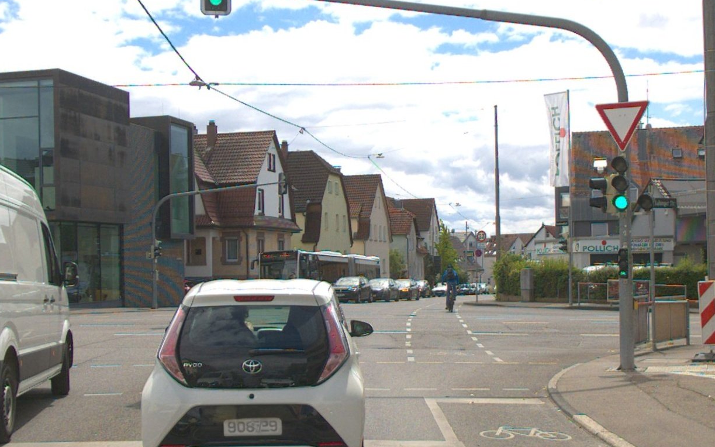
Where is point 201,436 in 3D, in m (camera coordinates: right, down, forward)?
(-1.05, 1.37, 6.32)

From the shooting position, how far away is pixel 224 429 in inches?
253

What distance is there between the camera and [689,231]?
53088mm

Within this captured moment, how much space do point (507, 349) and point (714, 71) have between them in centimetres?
809

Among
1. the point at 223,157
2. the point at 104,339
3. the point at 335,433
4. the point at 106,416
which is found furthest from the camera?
the point at 223,157

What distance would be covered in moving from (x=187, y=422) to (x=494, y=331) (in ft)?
64.3

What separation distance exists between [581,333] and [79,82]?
26.3 meters

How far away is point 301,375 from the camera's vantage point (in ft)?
20.8

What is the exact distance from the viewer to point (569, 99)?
53087 millimetres

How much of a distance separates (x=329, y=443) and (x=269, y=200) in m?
57.7

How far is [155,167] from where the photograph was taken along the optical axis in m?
49.7

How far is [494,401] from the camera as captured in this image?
11579 mm

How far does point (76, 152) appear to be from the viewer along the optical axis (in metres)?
41.7

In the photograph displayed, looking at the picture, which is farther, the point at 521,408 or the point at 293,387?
the point at 521,408

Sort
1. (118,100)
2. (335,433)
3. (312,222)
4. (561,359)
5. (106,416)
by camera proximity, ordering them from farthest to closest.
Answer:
1. (312,222)
2. (118,100)
3. (561,359)
4. (106,416)
5. (335,433)

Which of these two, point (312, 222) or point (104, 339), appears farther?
point (312, 222)

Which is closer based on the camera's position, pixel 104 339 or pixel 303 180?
pixel 104 339

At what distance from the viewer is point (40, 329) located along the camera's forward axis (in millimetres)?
10031

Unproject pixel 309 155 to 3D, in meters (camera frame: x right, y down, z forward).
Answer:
(-3.98, -5.32, 78.54)

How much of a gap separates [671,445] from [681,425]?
0.95 meters

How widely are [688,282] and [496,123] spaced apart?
62.3 feet

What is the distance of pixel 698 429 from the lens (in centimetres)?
895

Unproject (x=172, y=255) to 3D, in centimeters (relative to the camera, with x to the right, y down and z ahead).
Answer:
(-1004, 166, 5116)
